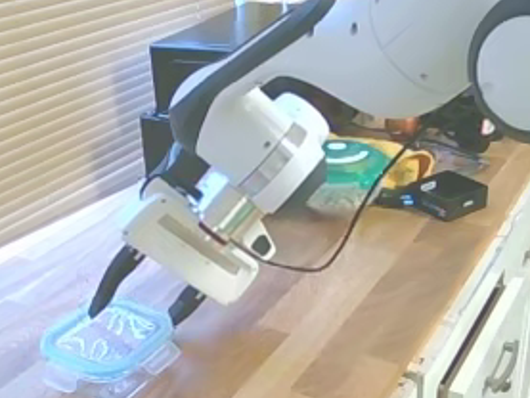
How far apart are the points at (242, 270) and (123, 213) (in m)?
0.174
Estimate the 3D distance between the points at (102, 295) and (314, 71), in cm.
39.7
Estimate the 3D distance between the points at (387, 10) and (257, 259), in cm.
41.5
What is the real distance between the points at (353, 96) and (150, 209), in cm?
30.2
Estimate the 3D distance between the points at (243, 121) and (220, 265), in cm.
22.5
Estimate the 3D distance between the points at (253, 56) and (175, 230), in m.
0.267
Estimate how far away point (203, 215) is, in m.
0.867
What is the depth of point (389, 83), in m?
0.598
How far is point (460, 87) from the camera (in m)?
0.601
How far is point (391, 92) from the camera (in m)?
0.605
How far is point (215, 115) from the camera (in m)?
0.749
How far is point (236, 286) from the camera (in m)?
0.949
